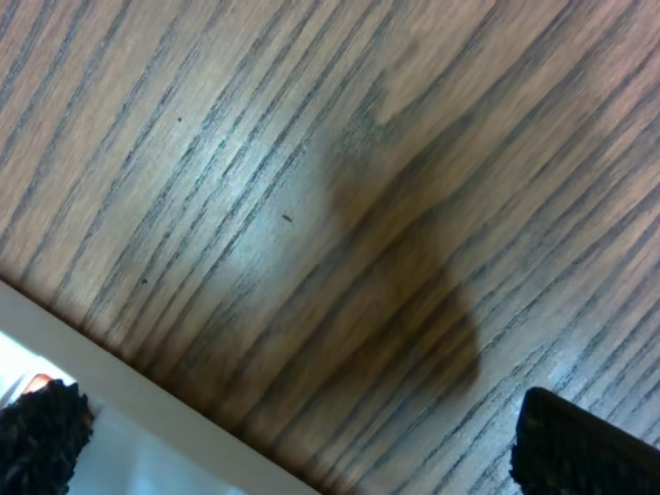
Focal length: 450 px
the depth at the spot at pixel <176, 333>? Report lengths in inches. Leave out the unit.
4.6
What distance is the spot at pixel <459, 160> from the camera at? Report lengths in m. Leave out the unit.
0.110
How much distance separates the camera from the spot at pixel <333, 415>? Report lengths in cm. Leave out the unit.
11.9
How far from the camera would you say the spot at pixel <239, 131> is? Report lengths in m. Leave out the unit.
0.110
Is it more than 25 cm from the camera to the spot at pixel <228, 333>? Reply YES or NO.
NO
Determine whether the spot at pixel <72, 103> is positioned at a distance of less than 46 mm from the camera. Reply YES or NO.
NO
